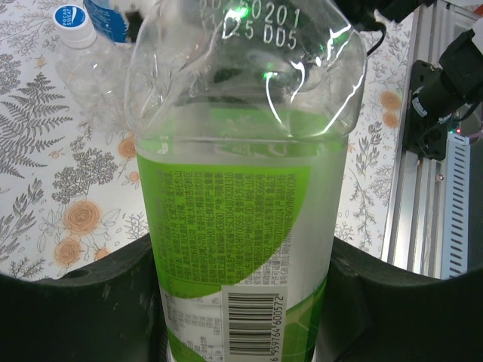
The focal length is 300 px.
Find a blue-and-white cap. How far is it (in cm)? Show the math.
Position in the image: (78, 34)
Edge pixels: (58, 32), (90, 20)
Span in pixels = sqrt((90 - 58)**2 + (32 - 20)**2) = 34 px
True span ~ 3.0 cm
Distance from the camera = focal length * true span / span in pixels = 300 * 3.0 / 34 = 26.5 cm
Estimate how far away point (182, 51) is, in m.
0.06
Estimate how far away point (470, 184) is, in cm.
47.0
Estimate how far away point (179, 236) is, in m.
0.07
